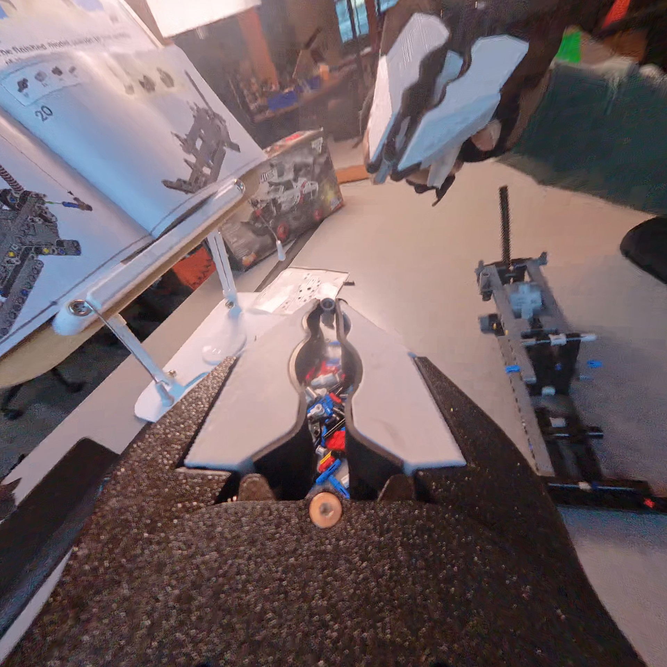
(1) So is the point at (212, 235) further from the camera than 10 inches, would you say? (Y/N)
Solution: Y.
(2) Please compute the straight-line distance between the black threaded rod at pixel (504, 223) and the point at (212, 235). No need to be exact. Say it as you would aloud.
Solution: Twelve inches.
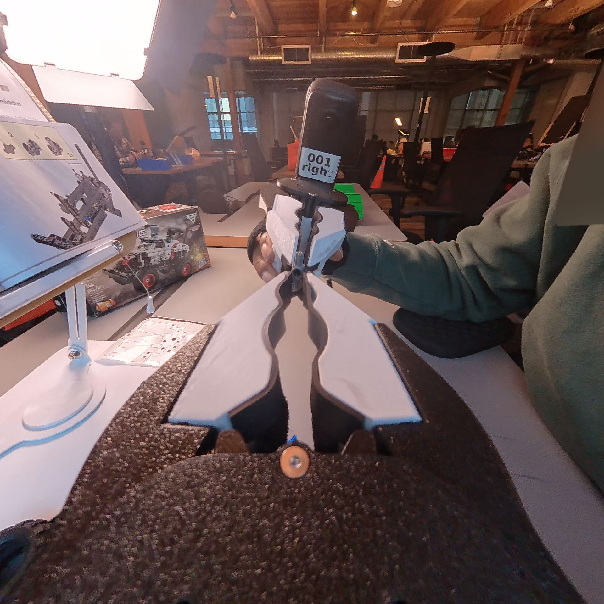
(3) So is the toy truck box at pixel (163, 248) further from the camera than 41 inches, would you say? (Y/N)
Solution: N.
(4) Please compute the straight-line distance between the sticker sheet at pixel (153, 340) and the point at (408, 339). No need to be exact. Say it as you would aloud.
Solution: Sixteen inches.
